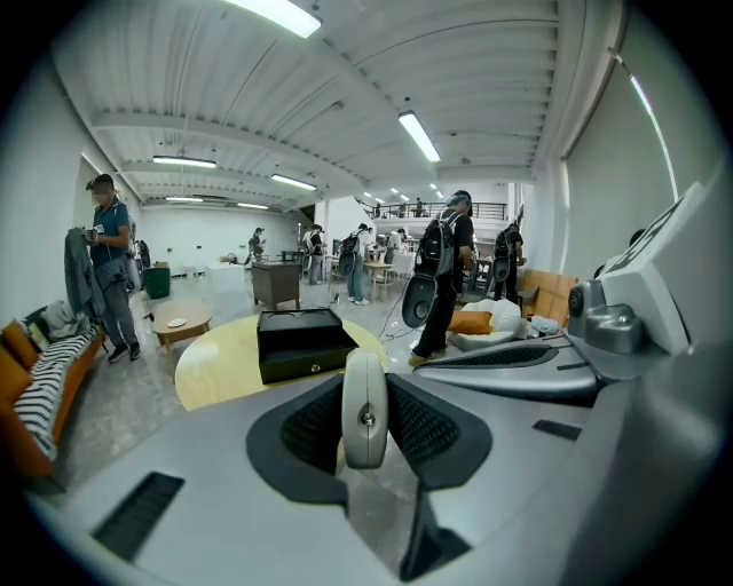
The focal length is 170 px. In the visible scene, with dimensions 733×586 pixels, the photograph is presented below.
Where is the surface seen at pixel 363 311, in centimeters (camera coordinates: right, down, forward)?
(-2.5, 32.9, 292.1)

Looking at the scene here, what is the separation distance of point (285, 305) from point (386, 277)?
6.659 feet

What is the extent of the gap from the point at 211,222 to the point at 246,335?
5.933m

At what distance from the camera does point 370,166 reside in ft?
11.492

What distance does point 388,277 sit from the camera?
3.732 meters

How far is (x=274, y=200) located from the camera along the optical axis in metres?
4.846

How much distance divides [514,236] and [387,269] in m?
2.582

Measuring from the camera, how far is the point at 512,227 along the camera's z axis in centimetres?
262.3

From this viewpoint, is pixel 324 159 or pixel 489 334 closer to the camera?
pixel 489 334

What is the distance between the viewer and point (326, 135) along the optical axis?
90.44 inches

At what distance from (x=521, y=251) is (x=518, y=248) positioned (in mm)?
94

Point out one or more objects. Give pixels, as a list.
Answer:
- remote (364, 395)

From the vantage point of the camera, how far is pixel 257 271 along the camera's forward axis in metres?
2.534

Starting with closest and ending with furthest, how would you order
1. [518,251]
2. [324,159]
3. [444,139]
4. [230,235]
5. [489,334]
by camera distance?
1. [489,334]
2. [444,139]
3. [518,251]
4. [324,159]
5. [230,235]

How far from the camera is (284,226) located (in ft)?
17.042

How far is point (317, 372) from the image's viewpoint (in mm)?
403

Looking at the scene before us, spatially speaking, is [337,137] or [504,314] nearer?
[504,314]

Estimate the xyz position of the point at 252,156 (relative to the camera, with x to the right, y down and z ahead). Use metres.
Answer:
(-2.286, -2.781, 2.614)
